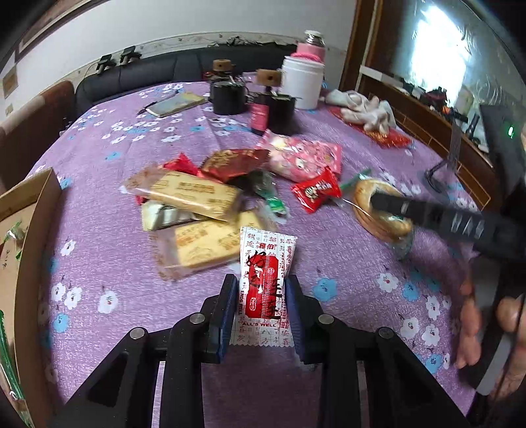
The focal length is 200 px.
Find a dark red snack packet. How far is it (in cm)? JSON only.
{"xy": [313, 192], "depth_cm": 17.2}
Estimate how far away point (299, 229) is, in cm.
16.5
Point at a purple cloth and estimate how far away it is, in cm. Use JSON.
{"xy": [103, 287], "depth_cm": 11.2}
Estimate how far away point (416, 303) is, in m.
0.126
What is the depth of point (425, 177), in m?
0.259
